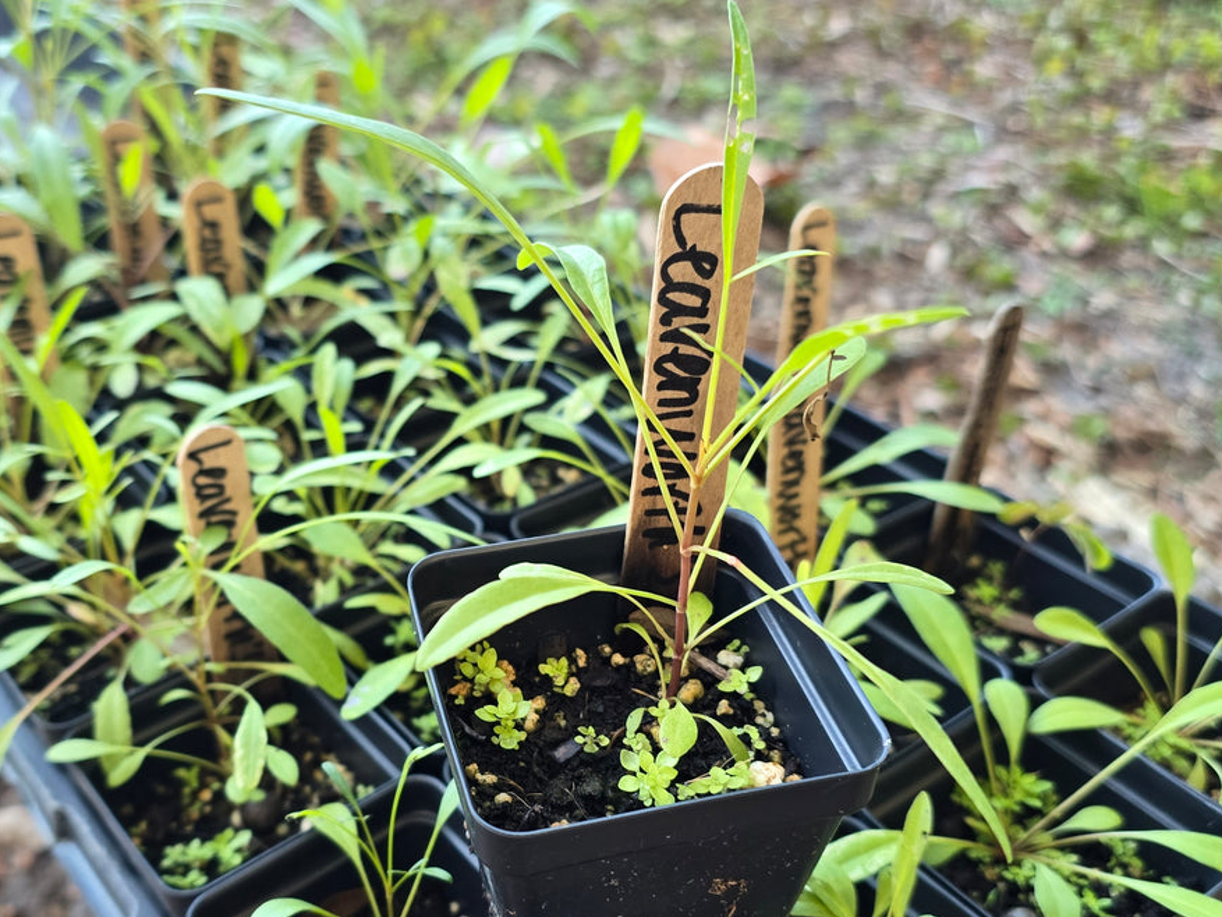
the narrow green leaf at x=502, y=608 physical width: 0.008 meters.
the wooden stake in ground at x=690, y=370 width across: 0.020 meters.
depth reading for the wooden stake in ground at x=690, y=370: 0.345 meters.
direct distance the wooden stake in ground at x=690, y=370–the narrow green leaf at x=502, y=608: 0.070 meters.
